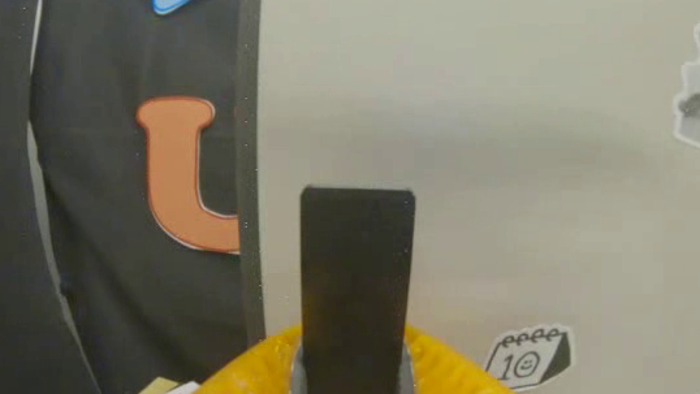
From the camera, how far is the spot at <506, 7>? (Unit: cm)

12.8

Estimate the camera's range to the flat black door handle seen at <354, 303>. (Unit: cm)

11.6

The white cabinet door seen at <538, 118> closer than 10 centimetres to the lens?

no

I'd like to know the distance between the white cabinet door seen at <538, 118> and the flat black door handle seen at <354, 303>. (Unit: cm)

9.4

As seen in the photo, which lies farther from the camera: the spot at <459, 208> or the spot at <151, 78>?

spot at <151, 78>

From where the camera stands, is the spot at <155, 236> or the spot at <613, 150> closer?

spot at <613, 150>

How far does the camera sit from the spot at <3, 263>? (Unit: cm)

66.7

